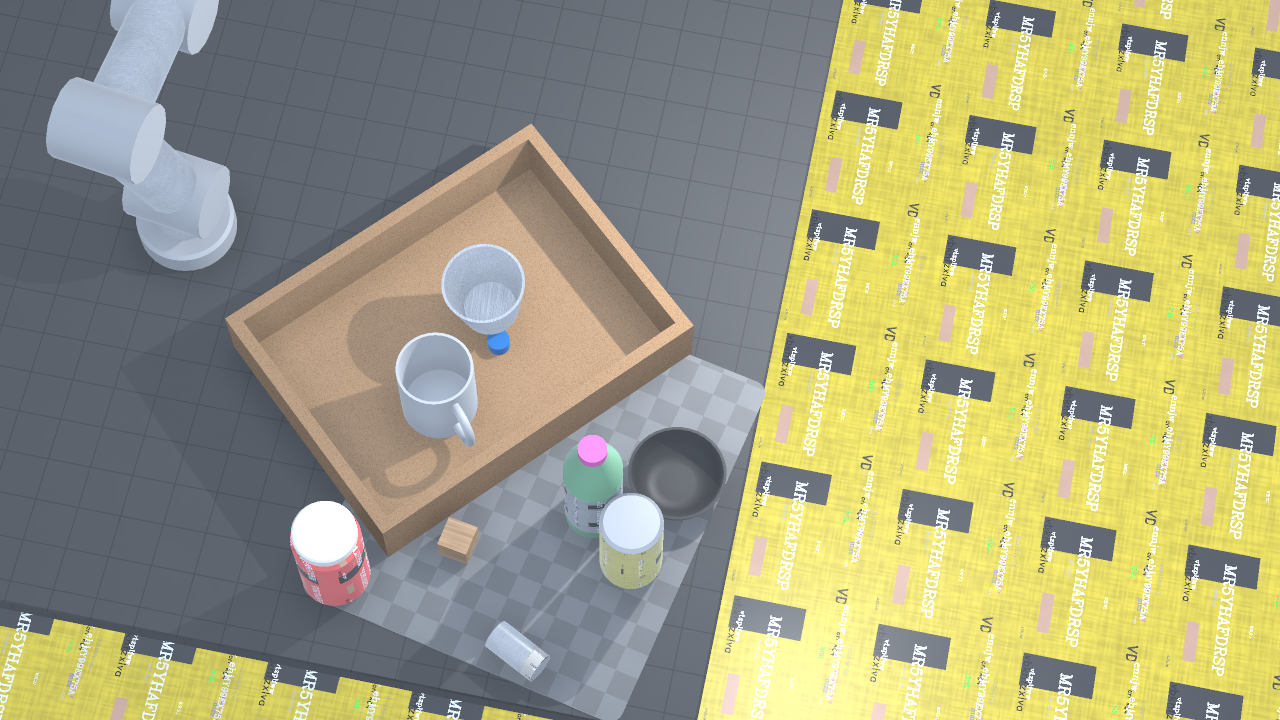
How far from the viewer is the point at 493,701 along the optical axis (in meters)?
2.844

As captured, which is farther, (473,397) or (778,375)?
(778,375)

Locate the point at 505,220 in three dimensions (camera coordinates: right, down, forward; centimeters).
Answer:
(-15.0, -15.5, 305.3)

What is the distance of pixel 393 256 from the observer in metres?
3.034

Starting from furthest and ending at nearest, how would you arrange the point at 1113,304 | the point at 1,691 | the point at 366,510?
1. the point at 1113,304
2. the point at 1,691
3. the point at 366,510

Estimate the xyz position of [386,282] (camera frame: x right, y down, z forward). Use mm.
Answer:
(-279, -85, 3022)

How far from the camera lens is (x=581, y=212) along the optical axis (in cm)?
299.7

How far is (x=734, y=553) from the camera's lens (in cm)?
366.7

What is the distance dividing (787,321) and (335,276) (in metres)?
0.979

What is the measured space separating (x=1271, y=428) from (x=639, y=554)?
1.294 metres

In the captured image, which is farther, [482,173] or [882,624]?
[882,624]

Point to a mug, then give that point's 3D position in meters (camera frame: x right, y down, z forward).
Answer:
(438, 386), at (-0.218, 0.029, 2.970)

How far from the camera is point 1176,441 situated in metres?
3.735

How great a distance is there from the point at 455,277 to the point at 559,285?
13.2 centimetres

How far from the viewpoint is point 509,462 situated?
2904 millimetres

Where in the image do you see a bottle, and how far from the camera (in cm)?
(590, 483), 278.2 cm

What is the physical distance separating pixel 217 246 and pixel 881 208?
3.879 ft

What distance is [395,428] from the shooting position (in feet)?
9.694

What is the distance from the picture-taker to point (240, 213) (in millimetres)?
3058
